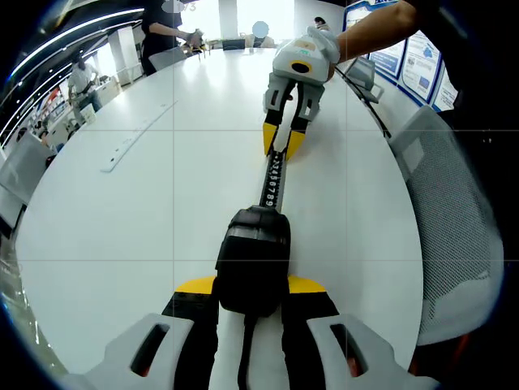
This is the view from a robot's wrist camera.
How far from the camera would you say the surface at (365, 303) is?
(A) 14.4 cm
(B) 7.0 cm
(A)
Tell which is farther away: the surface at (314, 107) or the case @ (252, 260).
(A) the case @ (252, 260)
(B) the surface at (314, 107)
(B)
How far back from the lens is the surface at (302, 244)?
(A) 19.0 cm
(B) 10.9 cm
(A)
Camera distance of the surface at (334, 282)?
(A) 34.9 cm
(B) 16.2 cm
(B)
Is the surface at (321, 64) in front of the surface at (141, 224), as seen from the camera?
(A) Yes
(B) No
(A)
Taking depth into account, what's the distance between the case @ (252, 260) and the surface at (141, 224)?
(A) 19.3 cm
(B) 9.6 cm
(A)
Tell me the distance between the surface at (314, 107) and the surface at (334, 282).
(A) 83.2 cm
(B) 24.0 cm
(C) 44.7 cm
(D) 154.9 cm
(B)
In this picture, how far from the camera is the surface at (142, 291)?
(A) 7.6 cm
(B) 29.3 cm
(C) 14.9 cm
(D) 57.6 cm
(C)
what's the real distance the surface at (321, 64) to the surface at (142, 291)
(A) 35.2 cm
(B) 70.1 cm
(A)
